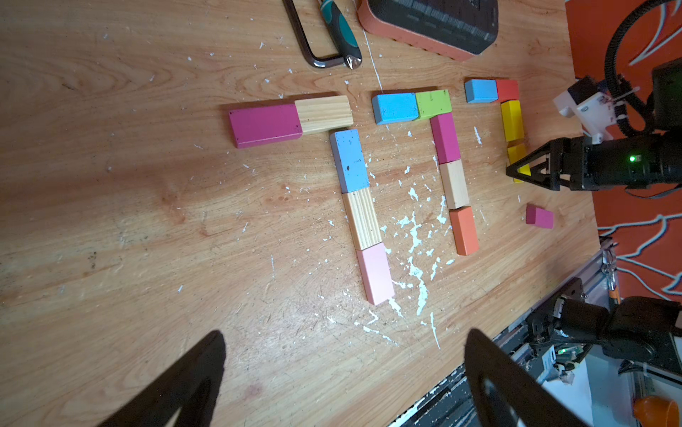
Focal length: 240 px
In the left-right direction, the blue block at (346, 148) is displaced from the claw by 0.3 cm right.
In the left-right direction, the magenta block at (261, 125) is displaced from the claw by 7.4 cm left.
In the left-right direction, the yellow block at (512, 120) is displaced from the claw by 27.7 cm right.
For the fingertips to be even with the blue block at (346, 148), the arm must advance 18.8 cm.
